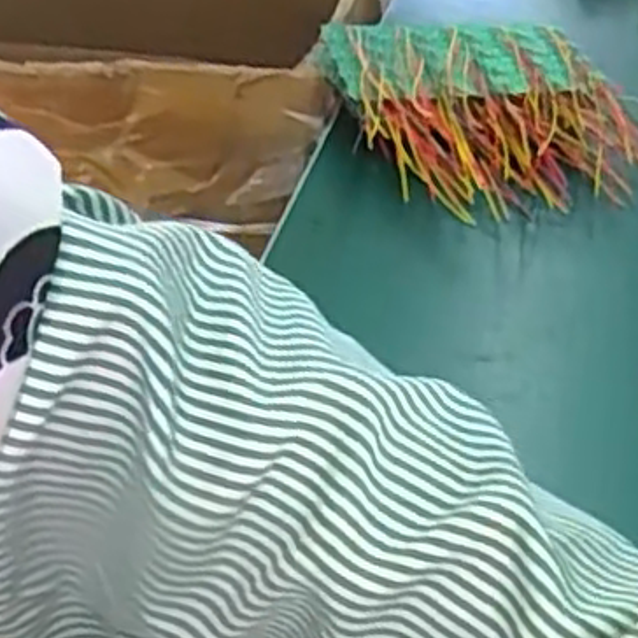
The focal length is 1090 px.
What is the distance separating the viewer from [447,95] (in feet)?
2.222

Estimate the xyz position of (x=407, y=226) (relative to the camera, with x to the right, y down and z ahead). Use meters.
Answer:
(0.052, -0.054, 0.628)

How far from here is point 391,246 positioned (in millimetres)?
630

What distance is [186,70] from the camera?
0.699 meters

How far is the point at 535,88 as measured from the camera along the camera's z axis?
26.94 inches

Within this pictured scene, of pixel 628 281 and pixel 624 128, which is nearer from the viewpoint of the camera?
pixel 628 281

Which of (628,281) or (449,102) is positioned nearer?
(628,281)

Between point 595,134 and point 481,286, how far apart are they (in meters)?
0.141

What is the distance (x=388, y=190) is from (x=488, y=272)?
0.081 metres

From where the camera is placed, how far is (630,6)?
3.220ft

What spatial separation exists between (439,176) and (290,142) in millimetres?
121

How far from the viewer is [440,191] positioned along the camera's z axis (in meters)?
0.633

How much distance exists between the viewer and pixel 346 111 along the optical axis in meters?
0.737

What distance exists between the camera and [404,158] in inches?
25.27

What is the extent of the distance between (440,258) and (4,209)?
0.391 meters

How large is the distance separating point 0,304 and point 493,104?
0.479m

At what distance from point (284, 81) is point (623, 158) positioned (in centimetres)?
21.9

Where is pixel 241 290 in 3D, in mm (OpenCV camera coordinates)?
(-21, -8, 306)

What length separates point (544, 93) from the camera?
68.1 centimetres

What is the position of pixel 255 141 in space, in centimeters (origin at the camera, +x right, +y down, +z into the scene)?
(-4.1, -11.7, 71.9)

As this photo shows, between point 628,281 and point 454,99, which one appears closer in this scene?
point 628,281
